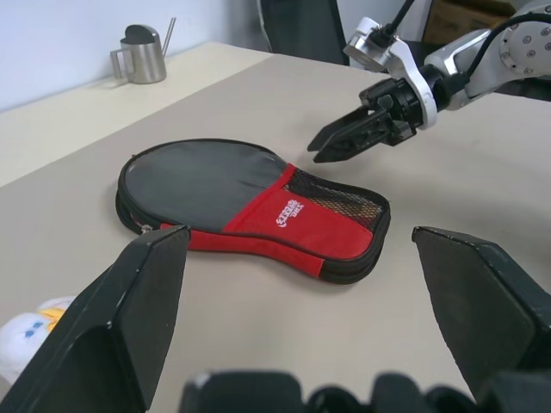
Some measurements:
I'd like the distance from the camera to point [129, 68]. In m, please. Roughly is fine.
~0.70 m
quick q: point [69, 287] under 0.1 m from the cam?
No
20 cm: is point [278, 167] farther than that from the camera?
Yes
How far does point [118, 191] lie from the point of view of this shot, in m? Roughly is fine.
~0.34 m
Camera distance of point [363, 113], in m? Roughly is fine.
~0.35 m
